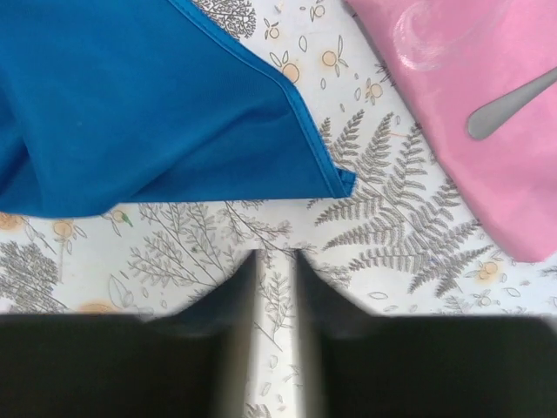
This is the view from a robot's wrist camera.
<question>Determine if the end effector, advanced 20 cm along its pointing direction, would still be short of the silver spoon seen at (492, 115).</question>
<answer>no</answer>
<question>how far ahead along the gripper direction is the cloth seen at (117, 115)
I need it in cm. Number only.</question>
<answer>7.6</answer>
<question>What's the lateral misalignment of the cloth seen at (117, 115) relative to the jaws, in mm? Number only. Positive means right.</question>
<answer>-86</answer>
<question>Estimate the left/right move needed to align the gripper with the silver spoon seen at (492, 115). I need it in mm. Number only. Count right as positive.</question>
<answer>+128</answer>
